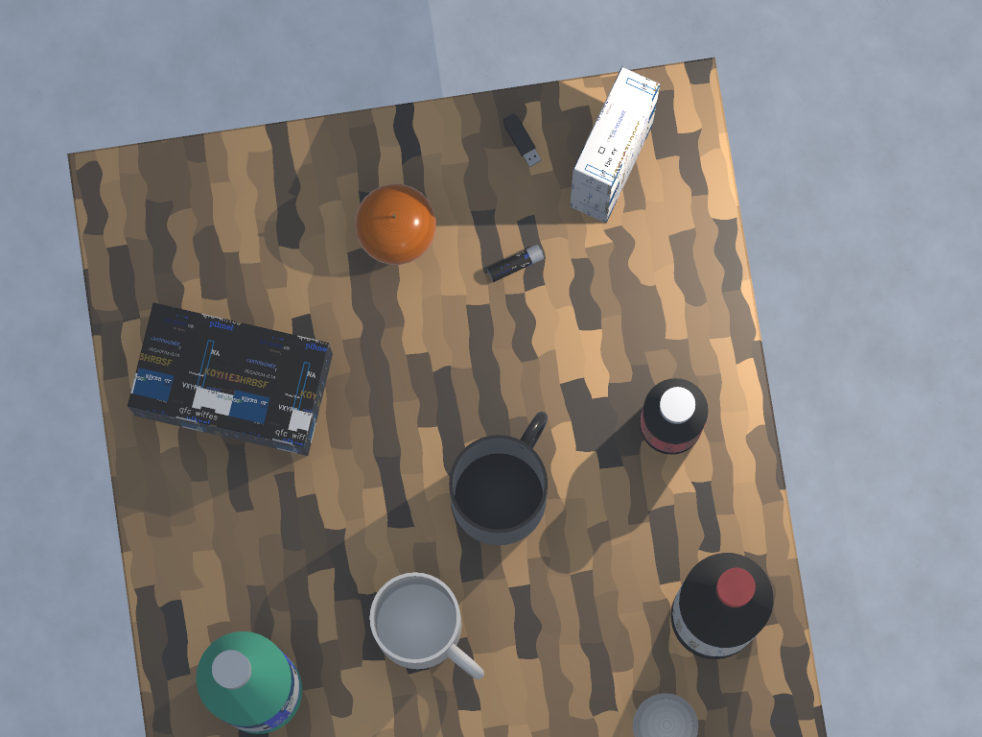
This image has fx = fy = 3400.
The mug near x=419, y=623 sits 2.98 m from the camera.
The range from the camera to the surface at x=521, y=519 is 2.99 m.
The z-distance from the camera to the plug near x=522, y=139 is 3.03 m.
